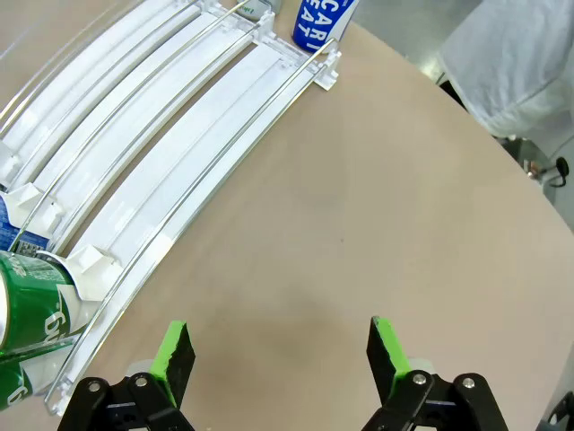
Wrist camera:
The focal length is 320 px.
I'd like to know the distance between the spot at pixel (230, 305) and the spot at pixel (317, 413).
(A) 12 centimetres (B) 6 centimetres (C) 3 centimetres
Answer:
A
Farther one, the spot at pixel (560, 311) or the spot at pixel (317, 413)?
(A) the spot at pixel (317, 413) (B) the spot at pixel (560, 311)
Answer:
B
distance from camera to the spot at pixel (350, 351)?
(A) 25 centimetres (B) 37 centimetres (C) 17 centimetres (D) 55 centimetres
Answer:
A
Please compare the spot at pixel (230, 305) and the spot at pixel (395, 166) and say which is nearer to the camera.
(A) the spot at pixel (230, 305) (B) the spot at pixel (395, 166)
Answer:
A
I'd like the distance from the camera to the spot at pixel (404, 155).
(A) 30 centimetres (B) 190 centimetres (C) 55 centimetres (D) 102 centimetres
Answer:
A
